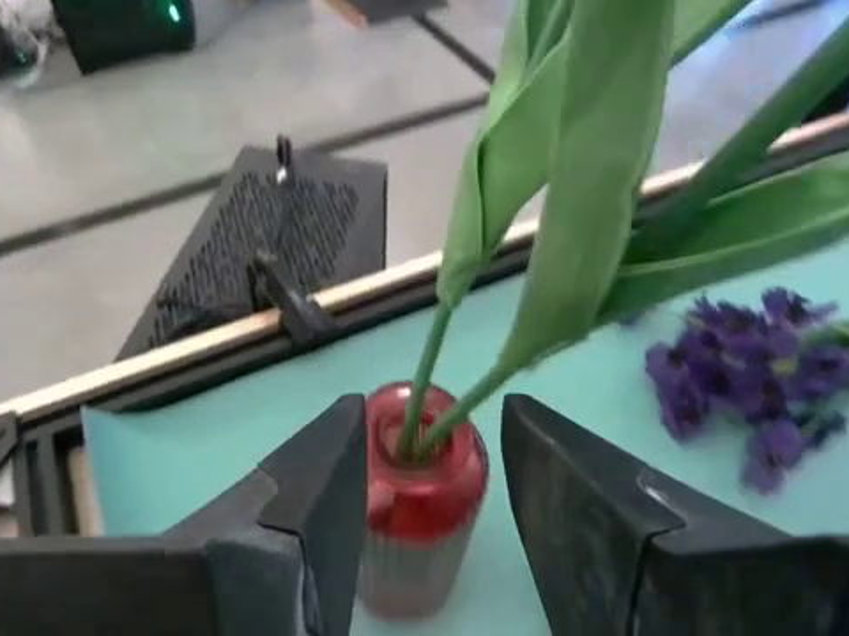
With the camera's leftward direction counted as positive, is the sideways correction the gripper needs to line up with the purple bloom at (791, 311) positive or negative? negative
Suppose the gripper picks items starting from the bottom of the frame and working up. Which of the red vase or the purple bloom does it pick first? the red vase
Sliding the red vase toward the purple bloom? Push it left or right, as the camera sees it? right
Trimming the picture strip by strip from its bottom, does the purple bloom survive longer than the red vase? yes
